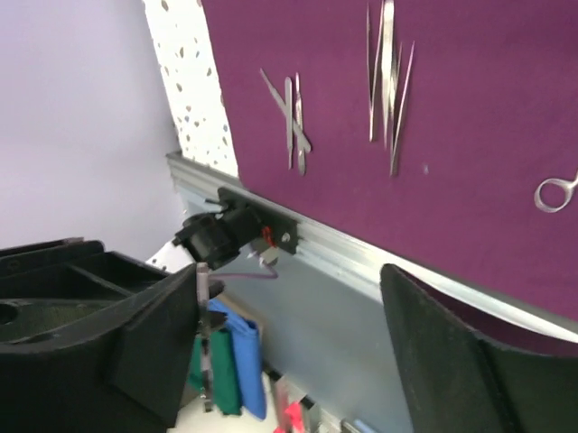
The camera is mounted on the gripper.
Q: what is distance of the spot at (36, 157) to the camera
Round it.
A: Approximately 24 in.
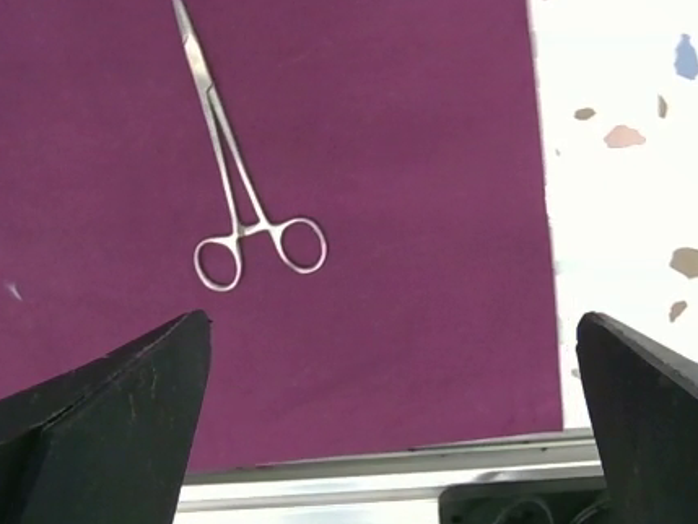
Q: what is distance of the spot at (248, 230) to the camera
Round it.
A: Approximately 13 in.
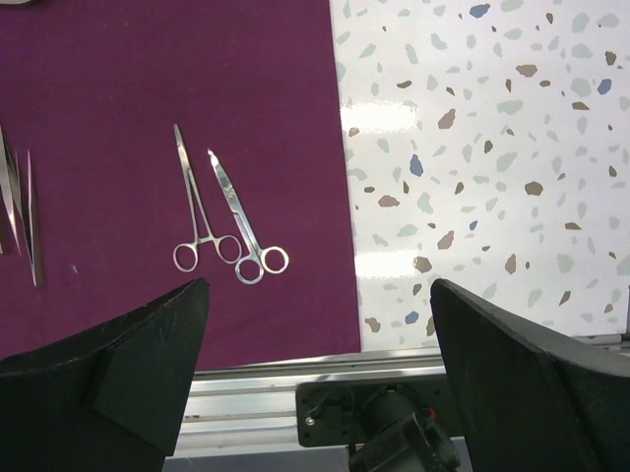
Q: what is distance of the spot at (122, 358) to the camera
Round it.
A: Approximately 3 in.
